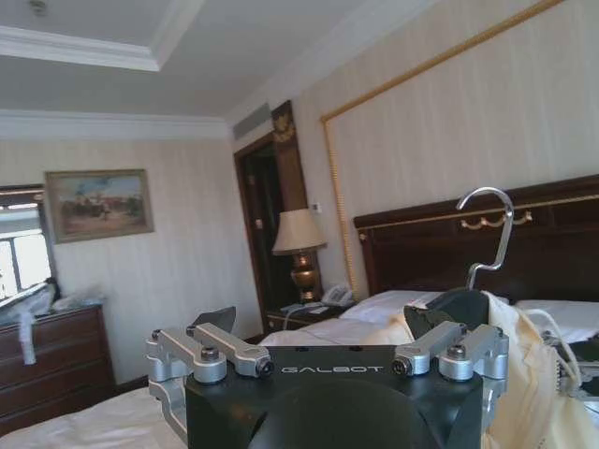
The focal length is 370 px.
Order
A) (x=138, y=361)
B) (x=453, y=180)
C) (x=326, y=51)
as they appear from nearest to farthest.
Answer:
(x=453, y=180)
(x=326, y=51)
(x=138, y=361)

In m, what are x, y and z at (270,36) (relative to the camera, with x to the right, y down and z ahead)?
(-0.222, -1.343, 2.561)

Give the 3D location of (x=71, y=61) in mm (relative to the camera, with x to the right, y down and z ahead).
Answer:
(-1513, -1105, 2400)

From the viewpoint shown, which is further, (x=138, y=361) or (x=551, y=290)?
(x=138, y=361)

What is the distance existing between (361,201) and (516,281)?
1143mm

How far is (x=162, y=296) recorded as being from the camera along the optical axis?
3.548 metres

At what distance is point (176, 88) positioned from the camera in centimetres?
311.2

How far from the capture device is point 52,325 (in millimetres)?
2624

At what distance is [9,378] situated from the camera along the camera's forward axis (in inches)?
96.56

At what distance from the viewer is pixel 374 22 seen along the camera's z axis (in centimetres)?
235.5

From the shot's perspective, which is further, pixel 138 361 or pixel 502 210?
pixel 138 361

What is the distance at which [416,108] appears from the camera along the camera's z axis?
2.207 m

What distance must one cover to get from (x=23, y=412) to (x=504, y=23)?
3.710 metres

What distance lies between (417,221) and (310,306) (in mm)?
999

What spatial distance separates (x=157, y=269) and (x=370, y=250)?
6.948 ft

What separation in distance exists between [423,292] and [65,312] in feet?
8.273

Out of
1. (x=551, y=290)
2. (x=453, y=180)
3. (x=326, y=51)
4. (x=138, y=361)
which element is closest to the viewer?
(x=551, y=290)

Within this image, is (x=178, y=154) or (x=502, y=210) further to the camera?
(x=178, y=154)

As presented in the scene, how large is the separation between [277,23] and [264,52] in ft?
1.235

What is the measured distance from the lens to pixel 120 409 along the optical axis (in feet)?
4.689

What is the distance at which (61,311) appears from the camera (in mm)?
2703

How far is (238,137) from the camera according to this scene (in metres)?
3.974

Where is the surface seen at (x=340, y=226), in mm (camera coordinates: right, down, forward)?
(299, -18, 2872)
